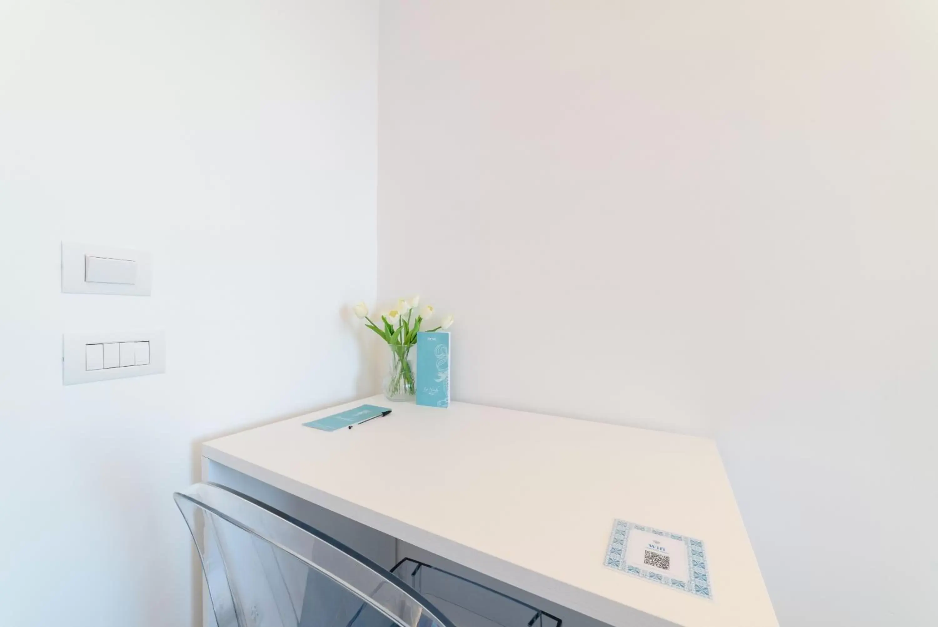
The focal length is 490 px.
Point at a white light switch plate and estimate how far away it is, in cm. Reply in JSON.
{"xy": [108, 369], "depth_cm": 77.1}
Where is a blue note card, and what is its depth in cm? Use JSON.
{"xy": [346, 418], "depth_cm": 100.7}
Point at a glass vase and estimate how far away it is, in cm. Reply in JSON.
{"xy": [400, 373], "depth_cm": 116.7}
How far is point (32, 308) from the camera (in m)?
0.70
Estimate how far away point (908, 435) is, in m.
0.77
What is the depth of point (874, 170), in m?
0.78
